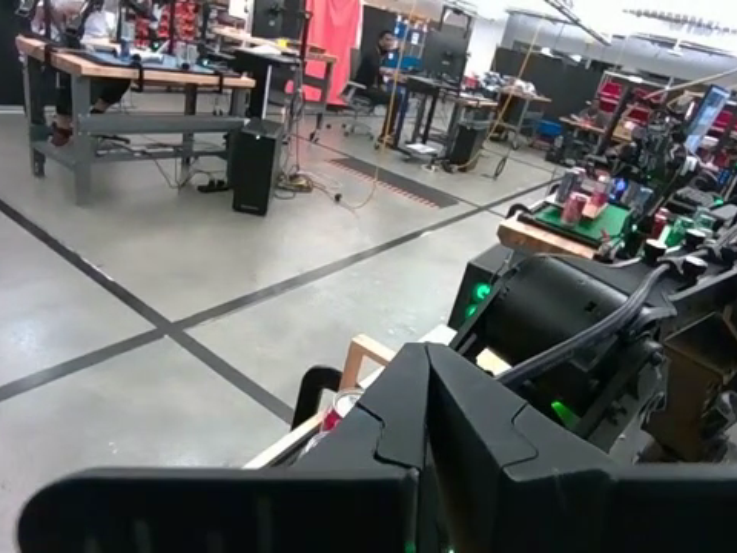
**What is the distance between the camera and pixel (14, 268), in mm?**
approximately 2343 millimeters

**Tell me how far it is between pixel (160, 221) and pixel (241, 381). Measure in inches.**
approximately 64 inches

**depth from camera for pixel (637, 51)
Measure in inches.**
approximately 191 inches

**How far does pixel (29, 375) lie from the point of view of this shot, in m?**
approximately 1.76 meters

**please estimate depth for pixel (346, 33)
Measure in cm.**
approximately 547 centimeters

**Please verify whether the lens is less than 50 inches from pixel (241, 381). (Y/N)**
N

